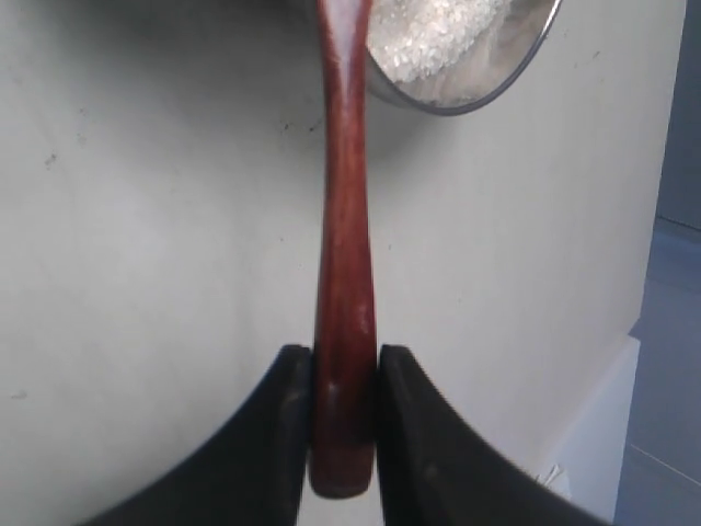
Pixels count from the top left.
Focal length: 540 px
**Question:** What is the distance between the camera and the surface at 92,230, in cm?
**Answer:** 18.7cm

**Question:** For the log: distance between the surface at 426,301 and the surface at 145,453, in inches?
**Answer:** 7.5in

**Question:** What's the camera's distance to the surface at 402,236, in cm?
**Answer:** 31.2cm

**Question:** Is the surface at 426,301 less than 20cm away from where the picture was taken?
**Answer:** no

